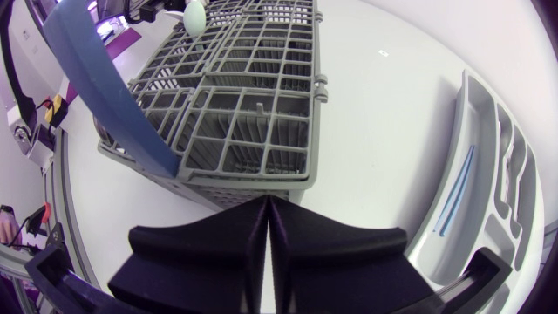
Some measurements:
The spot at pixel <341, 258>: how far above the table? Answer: 0.152 m
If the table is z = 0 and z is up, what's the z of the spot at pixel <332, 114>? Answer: 0.000 m
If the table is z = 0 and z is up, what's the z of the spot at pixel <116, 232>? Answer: 0.000 m
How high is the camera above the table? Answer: 0.199 m
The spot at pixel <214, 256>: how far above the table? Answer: 0.156 m
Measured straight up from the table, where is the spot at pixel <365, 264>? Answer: 0.150 m
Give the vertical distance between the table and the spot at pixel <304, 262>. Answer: 0.152 m
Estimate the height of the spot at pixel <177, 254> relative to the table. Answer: 0.156 m
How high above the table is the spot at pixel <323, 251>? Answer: 0.154 m
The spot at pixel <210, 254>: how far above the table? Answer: 0.156 m
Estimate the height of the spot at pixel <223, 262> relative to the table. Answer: 0.154 m
